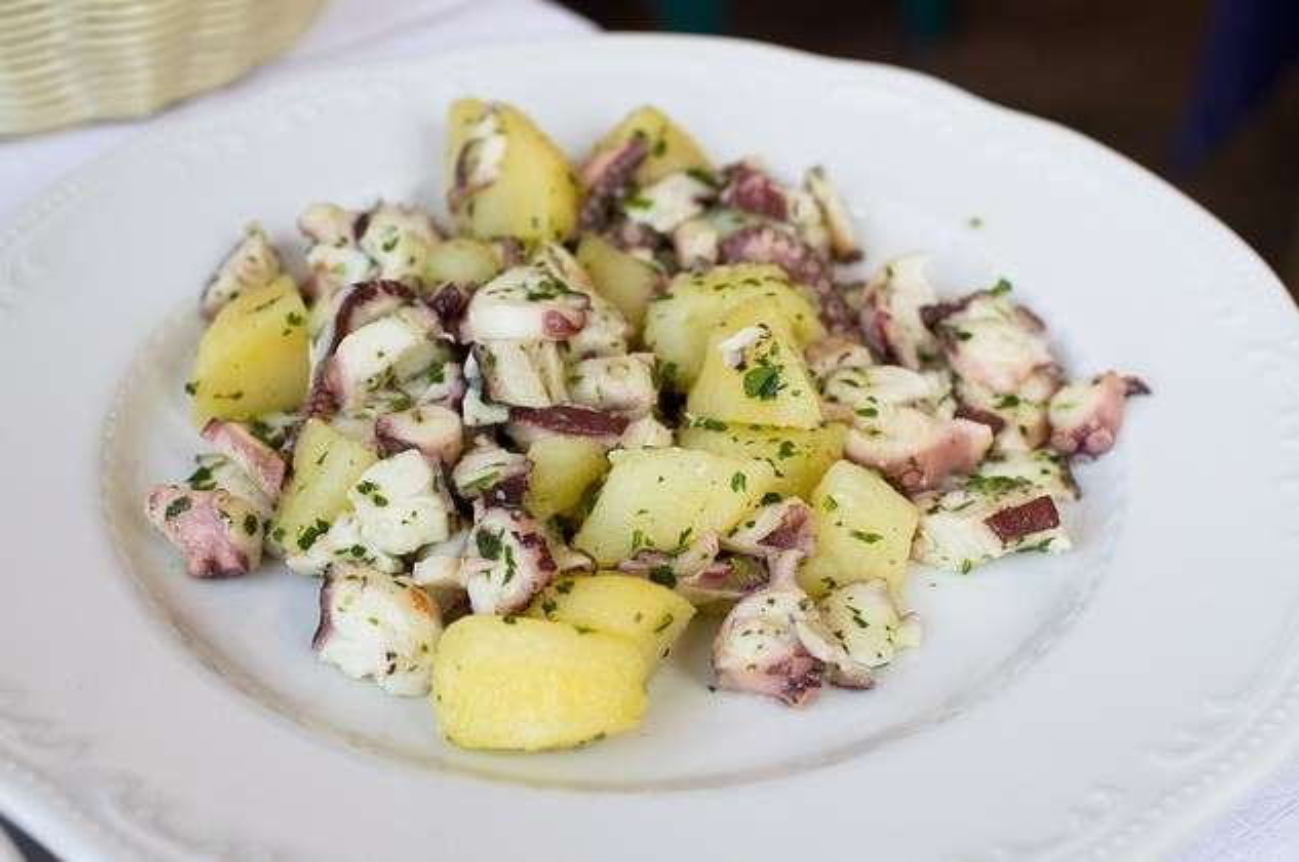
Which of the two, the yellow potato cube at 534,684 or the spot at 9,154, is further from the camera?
the spot at 9,154
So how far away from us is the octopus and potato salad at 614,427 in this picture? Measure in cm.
~46.1 cm
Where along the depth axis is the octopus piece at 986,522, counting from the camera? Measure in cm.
~45.8 cm
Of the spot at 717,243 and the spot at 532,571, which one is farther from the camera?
the spot at 717,243
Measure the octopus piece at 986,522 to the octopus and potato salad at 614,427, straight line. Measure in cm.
~6.8 cm
